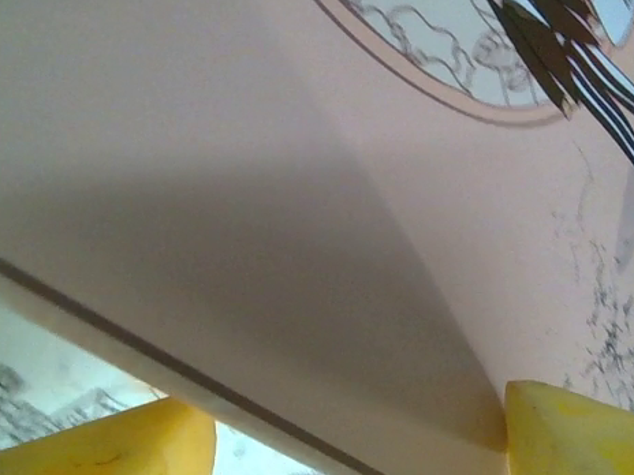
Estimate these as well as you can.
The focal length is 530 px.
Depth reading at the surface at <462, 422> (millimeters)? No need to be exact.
90 mm
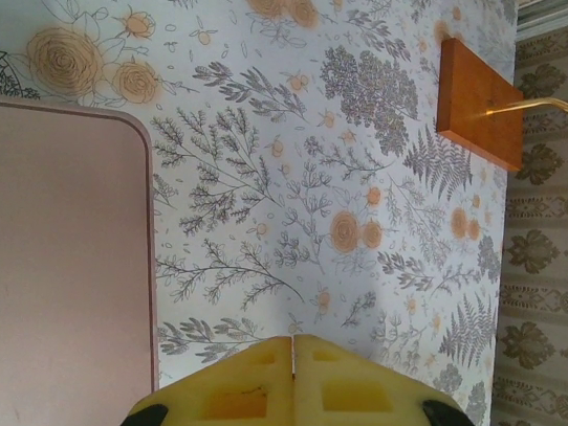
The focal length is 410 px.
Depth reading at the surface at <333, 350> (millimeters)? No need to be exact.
83 mm
